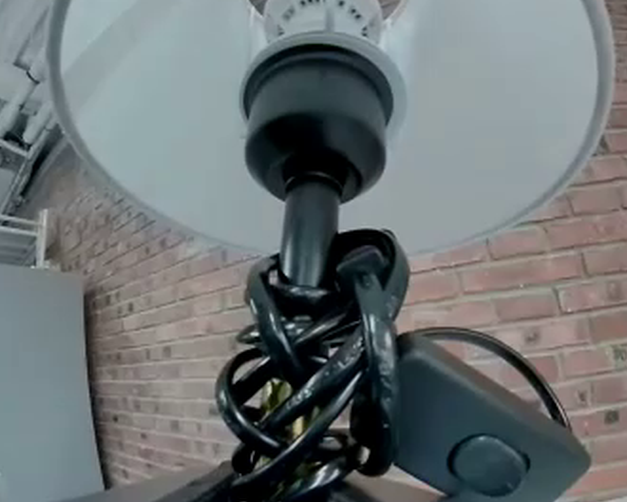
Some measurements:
How far is the point at <308, 373> from me, looking through this camera? Give it in centimeters. Format: JSON
=> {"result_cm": 7.3}
closer to camera: the point at <31, 223> or the point at <310, 478>? Format: JSON
=> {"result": "point at <310, 478>"}
What's the z-distance of the point at <124, 440> from the camera? Give it in centimeters. Format: JSON
=> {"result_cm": 76.4}
Which one is closer up, the point at <90, 449> or the point at <301, 263>? Format: JSON
=> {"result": "point at <301, 263>"}
For this image, determine the depth of the point at <291, 478>. Give it in centimeters. Format: JSON
=> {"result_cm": 6.5}
The point at <301, 263> and the point at <291, 478>: distance? Give it in centimeters. Format: JSON
=> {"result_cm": 6.2}
